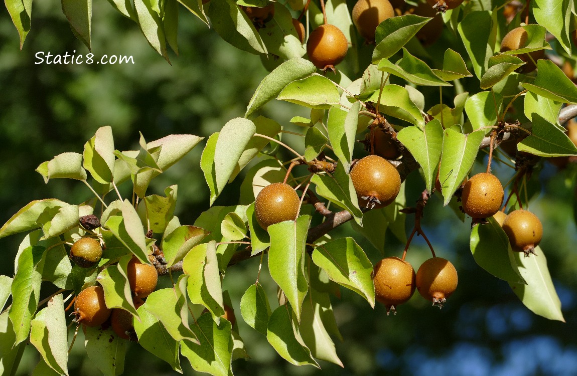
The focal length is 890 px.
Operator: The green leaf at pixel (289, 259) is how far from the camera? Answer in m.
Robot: 0.305 m.
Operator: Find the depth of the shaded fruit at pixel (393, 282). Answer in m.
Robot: Roughly 0.351 m from the viewpoint.
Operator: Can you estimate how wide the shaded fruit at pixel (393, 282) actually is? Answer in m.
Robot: It's about 0.016 m across.
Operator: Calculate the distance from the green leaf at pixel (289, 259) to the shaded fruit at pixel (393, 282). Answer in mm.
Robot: Around 63 mm, point to point.
